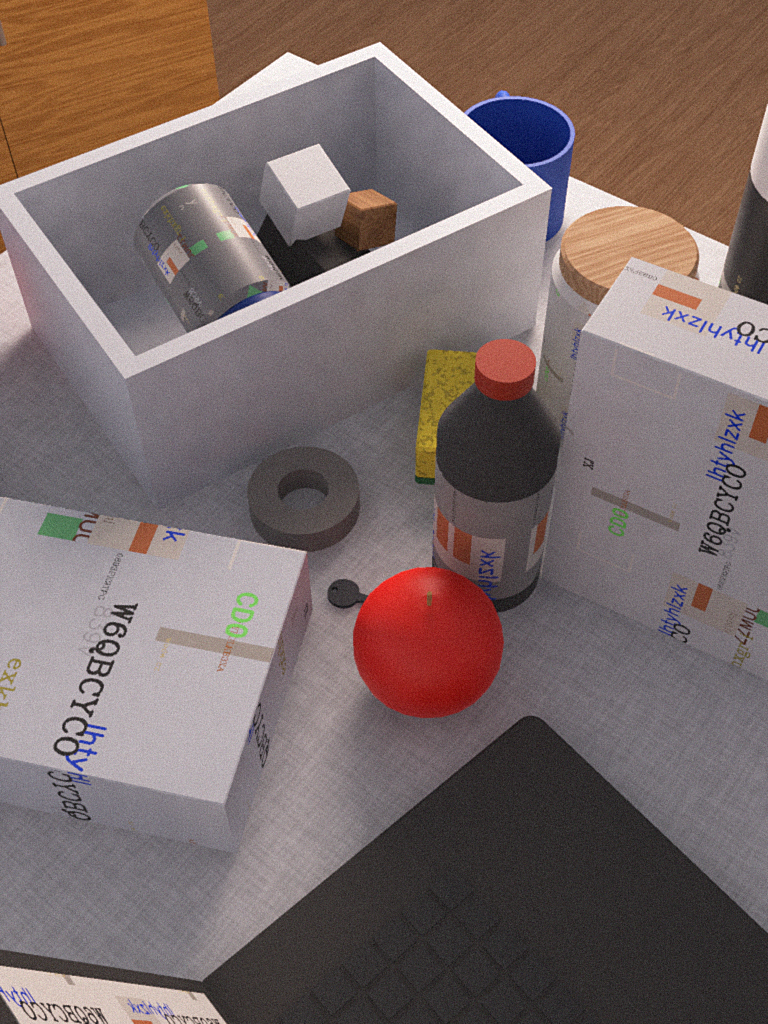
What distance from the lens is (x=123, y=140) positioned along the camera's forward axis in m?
0.818

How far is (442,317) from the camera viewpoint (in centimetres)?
81.1

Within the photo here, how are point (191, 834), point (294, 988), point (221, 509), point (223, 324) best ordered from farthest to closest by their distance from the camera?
point (221, 509) → point (223, 324) → point (191, 834) → point (294, 988)

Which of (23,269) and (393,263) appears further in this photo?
(23,269)

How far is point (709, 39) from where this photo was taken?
263.1cm

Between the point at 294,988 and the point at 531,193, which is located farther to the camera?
the point at 531,193

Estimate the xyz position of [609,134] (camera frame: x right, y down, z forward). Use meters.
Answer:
(0.445, -0.745, 2.431)

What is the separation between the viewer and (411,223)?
3.095 ft

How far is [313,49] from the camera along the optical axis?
2.623 meters

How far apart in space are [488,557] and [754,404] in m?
0.183

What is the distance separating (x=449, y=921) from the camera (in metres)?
0.606

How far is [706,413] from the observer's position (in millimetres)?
578

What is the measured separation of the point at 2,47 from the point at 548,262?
1.213 m

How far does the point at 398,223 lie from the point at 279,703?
0.424 meters

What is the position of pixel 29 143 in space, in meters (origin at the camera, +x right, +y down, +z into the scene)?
(-0.555, -0.577, 1.927)

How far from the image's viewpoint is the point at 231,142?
2.808 feet

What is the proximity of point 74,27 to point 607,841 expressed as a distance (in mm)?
1595
